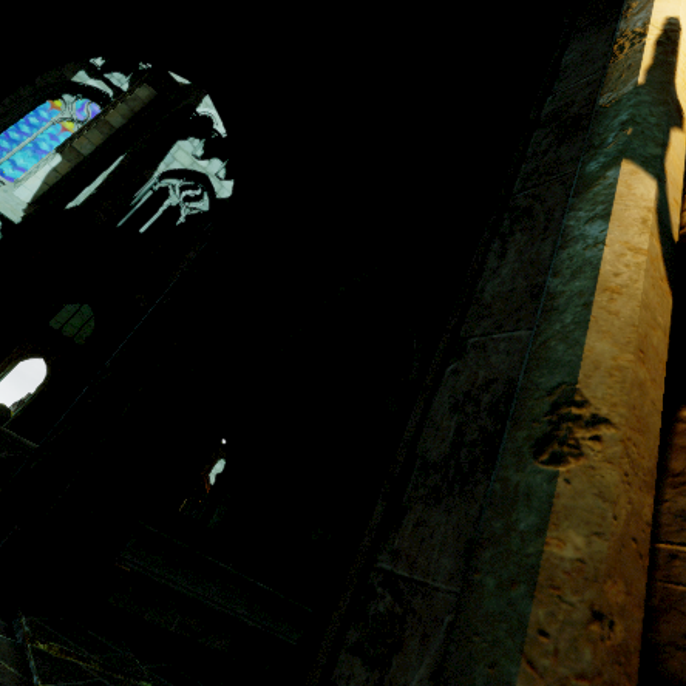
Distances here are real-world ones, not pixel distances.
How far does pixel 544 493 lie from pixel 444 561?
372mm

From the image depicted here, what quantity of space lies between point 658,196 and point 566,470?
2.01 feet

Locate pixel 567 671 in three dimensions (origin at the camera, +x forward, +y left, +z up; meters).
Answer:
(0.57, -0.25, -0.35)

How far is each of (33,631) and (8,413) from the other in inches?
1598

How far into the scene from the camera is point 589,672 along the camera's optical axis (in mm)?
563

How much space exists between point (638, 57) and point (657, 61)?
0.05m

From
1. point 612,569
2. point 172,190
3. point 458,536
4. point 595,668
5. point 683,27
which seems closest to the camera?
point 595,668

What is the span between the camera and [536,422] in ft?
2.44

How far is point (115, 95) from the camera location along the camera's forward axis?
19.5 m

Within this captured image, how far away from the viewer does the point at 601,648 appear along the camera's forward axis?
0.58 m

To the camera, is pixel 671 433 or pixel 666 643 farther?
pixel 671 433

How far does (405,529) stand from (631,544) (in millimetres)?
511

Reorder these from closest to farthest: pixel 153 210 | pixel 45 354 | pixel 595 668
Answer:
pixel 595 668 < pixel 153 210 < pixel 45 354

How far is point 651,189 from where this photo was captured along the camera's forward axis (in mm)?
910

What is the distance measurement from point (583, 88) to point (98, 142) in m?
14.9

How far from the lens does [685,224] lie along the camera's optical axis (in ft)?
3.26

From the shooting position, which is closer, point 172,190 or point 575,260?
point 575,260

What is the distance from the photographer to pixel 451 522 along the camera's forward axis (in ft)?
3.30

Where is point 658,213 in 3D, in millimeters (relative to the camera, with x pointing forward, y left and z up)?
(897, -616, 252)

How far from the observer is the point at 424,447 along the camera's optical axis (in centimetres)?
119

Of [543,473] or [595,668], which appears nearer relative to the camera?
[595,668]

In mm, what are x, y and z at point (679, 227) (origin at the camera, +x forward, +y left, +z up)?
(1003, -732, 252)

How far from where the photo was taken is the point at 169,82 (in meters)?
14.6
